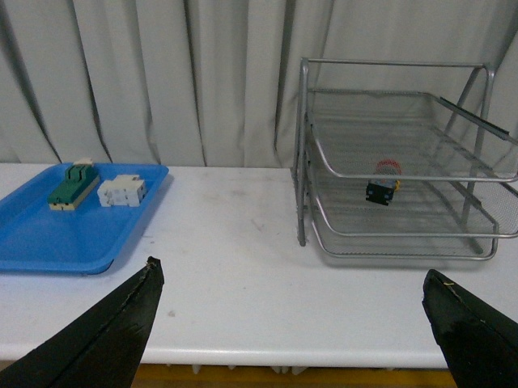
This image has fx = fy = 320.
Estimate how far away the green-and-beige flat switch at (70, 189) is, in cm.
64.0
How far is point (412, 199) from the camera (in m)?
0.636
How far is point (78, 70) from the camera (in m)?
0.625
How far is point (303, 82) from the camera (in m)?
0.491
